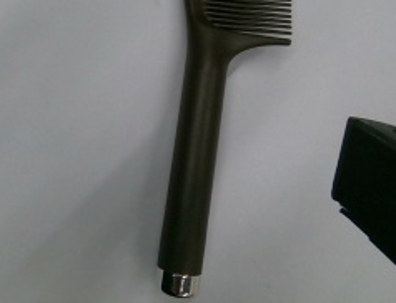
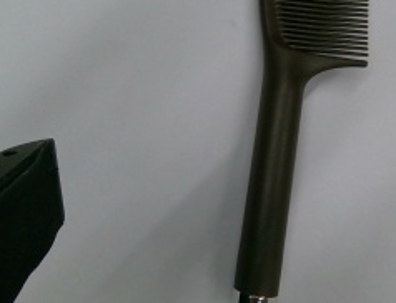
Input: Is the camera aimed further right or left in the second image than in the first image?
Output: left
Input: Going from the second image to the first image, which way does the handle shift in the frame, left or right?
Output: left
